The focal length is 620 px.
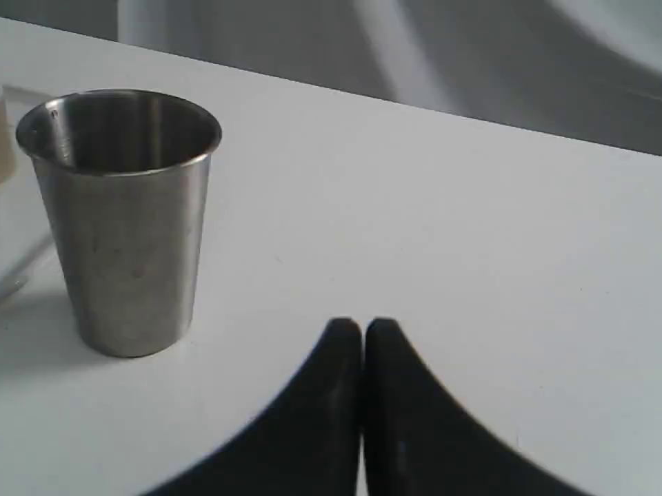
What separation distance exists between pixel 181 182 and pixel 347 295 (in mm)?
160

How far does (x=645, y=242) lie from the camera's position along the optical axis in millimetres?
522

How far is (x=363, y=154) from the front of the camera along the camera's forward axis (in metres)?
0.583

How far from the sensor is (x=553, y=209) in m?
0.547

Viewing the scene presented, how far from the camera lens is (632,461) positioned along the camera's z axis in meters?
0.330

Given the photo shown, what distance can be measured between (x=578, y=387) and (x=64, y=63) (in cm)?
57.6

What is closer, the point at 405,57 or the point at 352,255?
the point at 352,255

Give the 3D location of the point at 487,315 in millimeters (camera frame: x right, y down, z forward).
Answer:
(106, 46, 412)

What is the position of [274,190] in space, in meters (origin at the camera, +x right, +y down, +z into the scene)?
(-0.046, -0.047, 0.504)

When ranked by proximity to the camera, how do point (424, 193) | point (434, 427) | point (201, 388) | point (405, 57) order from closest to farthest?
1. point (434, 427)
2. point (201, 388)
3. point (424, 193)
4. point (405, 57)

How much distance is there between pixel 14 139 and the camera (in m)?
0.501

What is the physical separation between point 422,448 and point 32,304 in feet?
1.120

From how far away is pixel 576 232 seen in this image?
0.519m

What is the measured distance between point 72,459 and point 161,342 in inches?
2.94

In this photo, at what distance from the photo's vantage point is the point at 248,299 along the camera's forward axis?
15.45 inches

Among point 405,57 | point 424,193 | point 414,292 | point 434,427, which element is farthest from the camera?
point 405,57

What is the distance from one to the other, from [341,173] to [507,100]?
0.463 metres

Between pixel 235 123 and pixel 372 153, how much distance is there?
0.134 meters

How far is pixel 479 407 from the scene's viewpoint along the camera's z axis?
345 millimetres

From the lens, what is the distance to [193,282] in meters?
0.343

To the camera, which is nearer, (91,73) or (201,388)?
(201,388)

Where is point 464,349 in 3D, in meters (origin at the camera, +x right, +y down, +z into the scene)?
(0.083, 0.063, 0.383)

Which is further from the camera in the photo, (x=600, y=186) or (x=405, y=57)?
(x=405, y=57)
